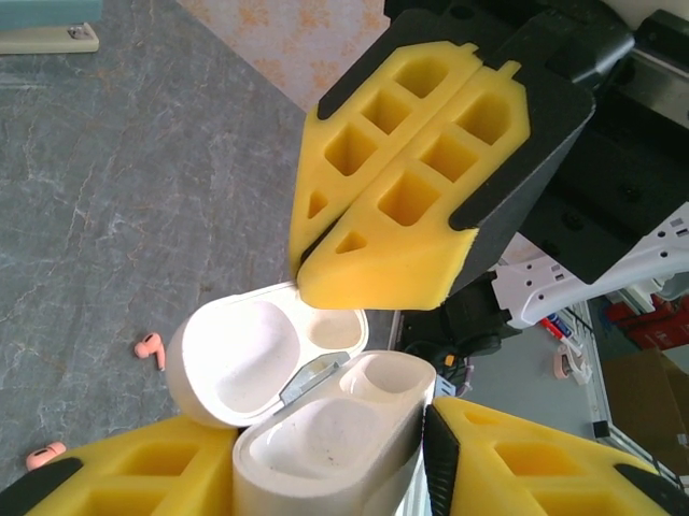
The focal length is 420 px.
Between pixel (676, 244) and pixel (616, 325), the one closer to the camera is pixel (676, 244).
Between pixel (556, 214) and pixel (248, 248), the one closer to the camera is pixel (556, 214).
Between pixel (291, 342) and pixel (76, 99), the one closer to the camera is pixel (291, 342).
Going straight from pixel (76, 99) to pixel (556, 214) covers 457 mm.
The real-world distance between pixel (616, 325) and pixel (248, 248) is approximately 3872 mm.
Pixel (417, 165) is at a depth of 91 mm.
